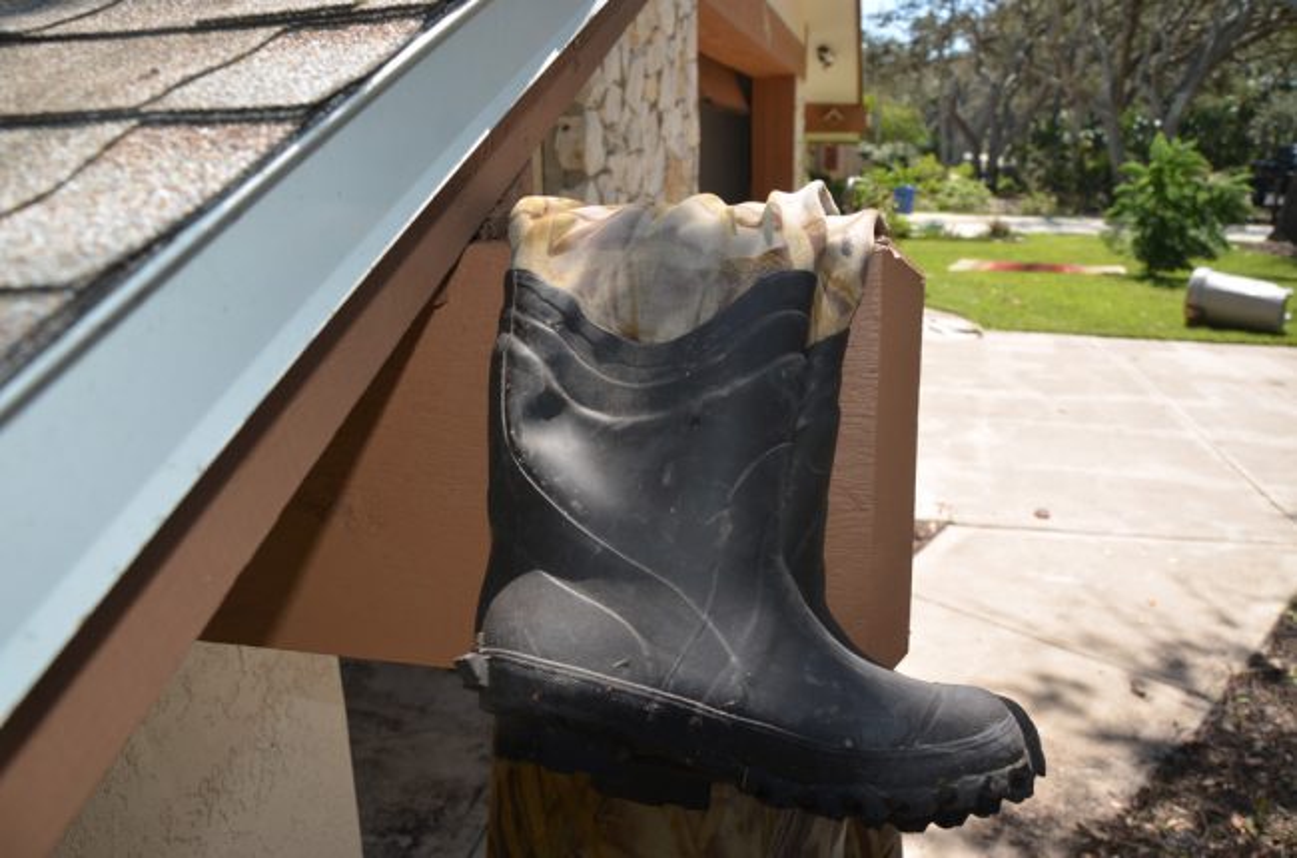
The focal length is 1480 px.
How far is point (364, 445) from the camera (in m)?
1.00
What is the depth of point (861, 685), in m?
0.79
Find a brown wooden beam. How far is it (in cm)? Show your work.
Location: (433, 487)
Edges: (266, 541), (912, 433)
Apparent size = sqrt((912 - 266)**2 + (541 - 433)**2) = 655 px
Actual size ~ 43.6 cm
Distance from the camera = focal length * actual size / apparent size = 1480 * 43.6 / 655 = 98.5 cm
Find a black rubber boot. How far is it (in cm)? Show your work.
Location: (693, 583)
Edges: (509, 280), (868, 823)
Apparent size = sqrt((868 - 509)**2 + (823 - 280)**2) = 651 px
Actual size ~ 34.8 cm
Distance from the camera = focal length * actual size / apparent size = 1480 * 34.8 / 651 = 79.1 cm
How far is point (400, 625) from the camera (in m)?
1.02
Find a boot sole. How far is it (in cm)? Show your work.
Location: (703, 749)
Edges: (467, 685), (1026, 797)
Apparent size = sqrt((1026 - 467)**2 + (797 - 685)**2) = 570 px
Actual size ~ 29.5 cm
Distance from the camera = focal length * actual size / apparent size = 1480 * 29.5 / 570 = 76.6 cm
